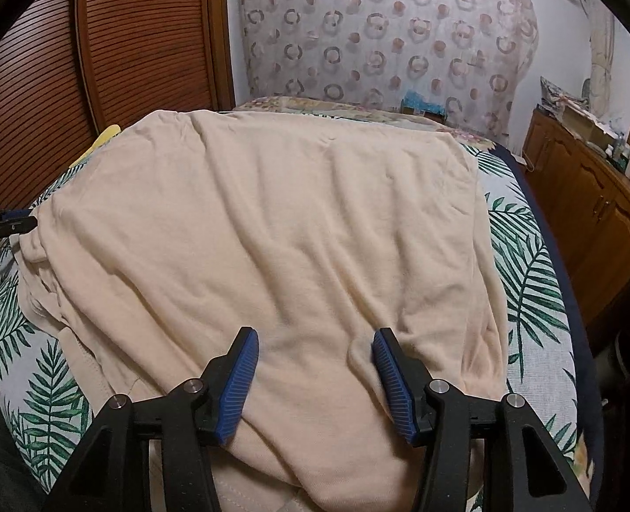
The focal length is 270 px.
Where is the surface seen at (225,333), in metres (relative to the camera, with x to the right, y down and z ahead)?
(-0.040, 0.034, 0.116)

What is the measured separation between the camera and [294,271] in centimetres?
13.3

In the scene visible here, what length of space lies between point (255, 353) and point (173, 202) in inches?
5.46

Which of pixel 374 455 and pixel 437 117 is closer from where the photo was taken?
pixel 374 455

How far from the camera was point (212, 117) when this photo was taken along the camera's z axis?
299 mm

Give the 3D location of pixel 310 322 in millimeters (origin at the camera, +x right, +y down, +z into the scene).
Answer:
(-2, 28, 116)

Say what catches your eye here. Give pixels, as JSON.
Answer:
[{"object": "wooden sideboard", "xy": [595, 213]}]

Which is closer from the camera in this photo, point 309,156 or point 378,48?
point 309,156

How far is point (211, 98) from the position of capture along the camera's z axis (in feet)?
4.00

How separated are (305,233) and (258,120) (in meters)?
0.21

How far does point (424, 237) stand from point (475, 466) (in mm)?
116

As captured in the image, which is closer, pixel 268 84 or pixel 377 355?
pixel 377 355

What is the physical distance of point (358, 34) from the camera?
1513 millimetres

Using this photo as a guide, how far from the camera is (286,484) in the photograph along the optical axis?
0.07 meters

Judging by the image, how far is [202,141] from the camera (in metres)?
0.25

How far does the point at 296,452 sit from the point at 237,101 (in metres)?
2.54

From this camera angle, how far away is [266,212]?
16.5cm

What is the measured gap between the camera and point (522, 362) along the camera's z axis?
108mm
